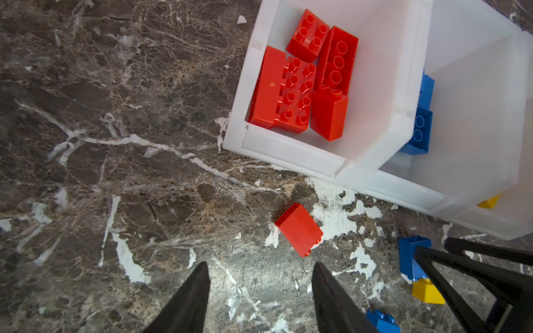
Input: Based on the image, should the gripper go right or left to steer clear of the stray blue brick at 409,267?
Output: left
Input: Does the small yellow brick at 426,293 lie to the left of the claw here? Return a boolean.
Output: false
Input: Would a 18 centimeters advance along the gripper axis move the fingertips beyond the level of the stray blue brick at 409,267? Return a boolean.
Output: true
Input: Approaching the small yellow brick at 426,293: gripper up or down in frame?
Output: down
